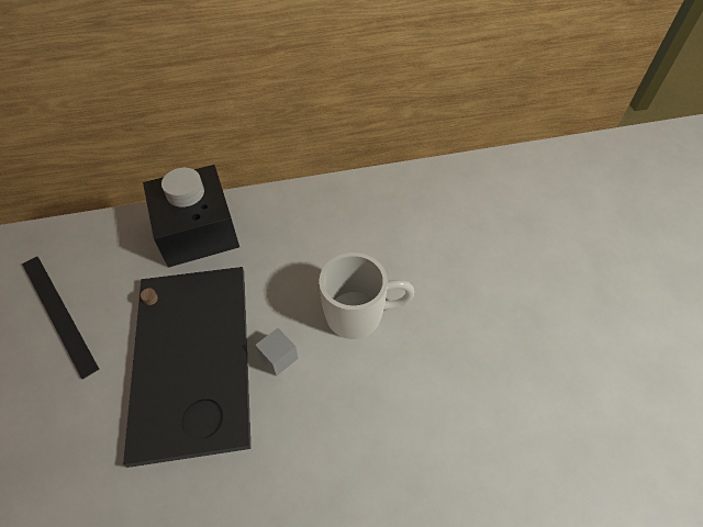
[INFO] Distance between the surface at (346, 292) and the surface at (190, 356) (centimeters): 19.1 centimetres
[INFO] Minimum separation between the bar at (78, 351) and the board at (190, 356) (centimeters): 4.0 centimetres
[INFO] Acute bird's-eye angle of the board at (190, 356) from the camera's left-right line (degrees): 81 deg
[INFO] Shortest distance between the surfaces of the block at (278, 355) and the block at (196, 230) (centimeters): 14.7 centimetres
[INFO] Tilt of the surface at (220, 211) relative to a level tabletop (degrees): 0 deg
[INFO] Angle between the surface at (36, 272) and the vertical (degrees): 90 deg
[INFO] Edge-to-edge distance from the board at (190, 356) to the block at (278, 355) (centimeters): 1.3 centimetres
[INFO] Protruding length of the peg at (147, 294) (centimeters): 1.1 centimetres
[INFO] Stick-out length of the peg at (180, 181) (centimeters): 2.1 centimetres
